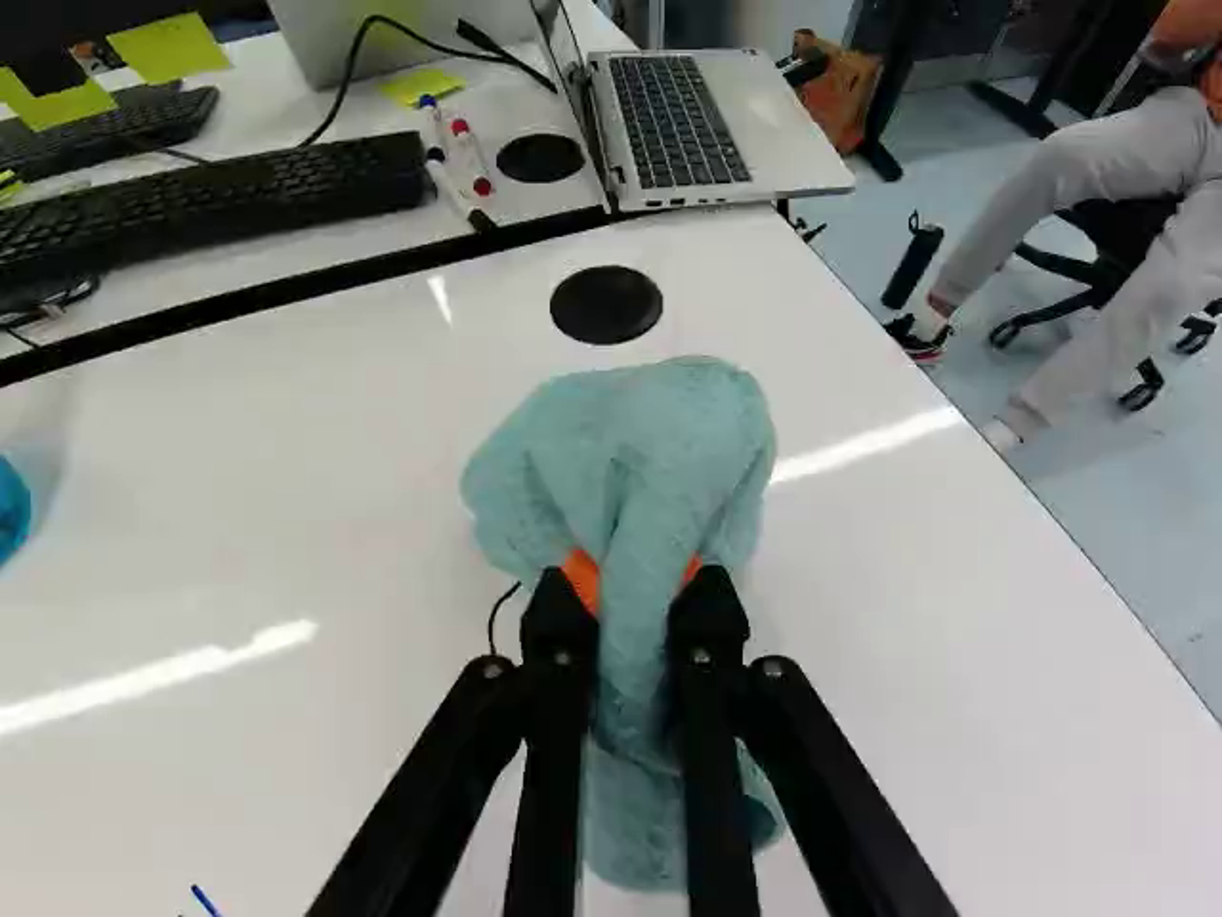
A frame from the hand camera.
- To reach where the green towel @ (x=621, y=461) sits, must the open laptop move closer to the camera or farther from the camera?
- closer
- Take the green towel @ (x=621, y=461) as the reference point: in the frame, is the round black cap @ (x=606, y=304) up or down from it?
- up
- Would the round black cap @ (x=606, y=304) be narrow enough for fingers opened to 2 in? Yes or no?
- no
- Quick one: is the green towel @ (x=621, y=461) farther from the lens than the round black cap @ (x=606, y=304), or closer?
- closer
